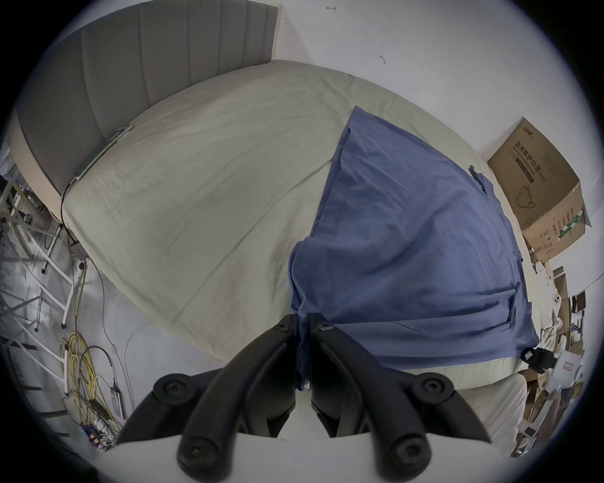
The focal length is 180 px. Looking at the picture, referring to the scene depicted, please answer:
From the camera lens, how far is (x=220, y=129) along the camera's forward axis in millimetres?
228

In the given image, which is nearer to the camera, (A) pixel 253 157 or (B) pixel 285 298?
(B) pixel 285 298

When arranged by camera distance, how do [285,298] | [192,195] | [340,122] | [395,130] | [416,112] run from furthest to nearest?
[416,112], [395,130], [340,122], [192,195], [285,298]

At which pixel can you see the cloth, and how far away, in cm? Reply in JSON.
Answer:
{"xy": [408, 229], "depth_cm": 20.0}

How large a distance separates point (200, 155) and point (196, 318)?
19.9cm

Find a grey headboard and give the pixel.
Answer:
(131, 82)

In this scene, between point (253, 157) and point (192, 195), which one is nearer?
point (192, 195)

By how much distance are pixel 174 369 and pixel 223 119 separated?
0.35 m

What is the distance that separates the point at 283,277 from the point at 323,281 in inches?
1.45

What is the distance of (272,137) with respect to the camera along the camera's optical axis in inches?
9.14

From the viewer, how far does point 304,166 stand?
21.3cm

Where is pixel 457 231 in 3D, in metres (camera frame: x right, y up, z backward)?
(0.255, 0.017, -0.220)

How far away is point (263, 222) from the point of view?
6.58 inches

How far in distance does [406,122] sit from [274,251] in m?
0.56

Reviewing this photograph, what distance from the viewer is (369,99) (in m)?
0.43

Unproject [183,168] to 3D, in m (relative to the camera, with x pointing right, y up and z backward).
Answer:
(-0.149, 0.093, -0.181)

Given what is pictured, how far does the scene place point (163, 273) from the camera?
0.13m

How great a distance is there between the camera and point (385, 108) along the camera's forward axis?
423mm

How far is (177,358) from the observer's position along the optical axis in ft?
0.35
